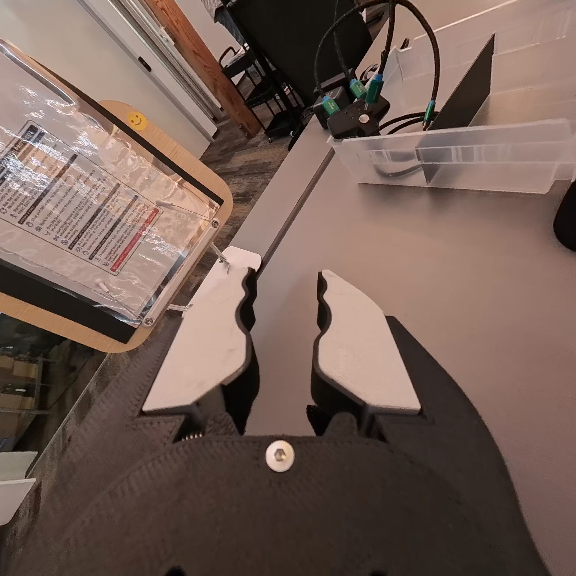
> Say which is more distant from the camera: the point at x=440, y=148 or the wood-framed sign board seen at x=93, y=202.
wood-framed sign board seen at x=93, y=202
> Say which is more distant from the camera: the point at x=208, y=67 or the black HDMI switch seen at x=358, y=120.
point at x=208, y=67
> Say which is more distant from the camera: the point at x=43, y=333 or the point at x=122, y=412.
point at x=43, y=333
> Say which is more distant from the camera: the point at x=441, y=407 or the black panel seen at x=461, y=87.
black panel seen at x=461, y=87
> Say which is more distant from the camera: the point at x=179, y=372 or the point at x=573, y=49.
point at x=573, y=49
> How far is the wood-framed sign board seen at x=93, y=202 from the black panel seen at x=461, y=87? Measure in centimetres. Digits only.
54
